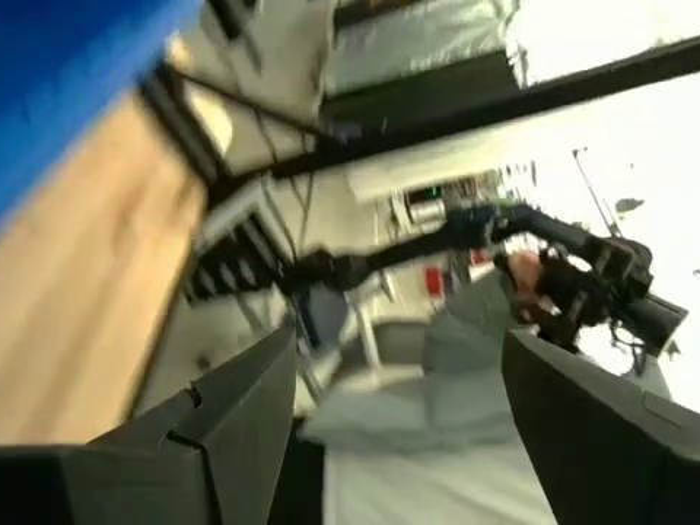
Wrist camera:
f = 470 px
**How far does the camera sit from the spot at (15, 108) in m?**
0.259 m

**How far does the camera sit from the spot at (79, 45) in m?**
0.305 m

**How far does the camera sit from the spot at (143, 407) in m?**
0.527 m

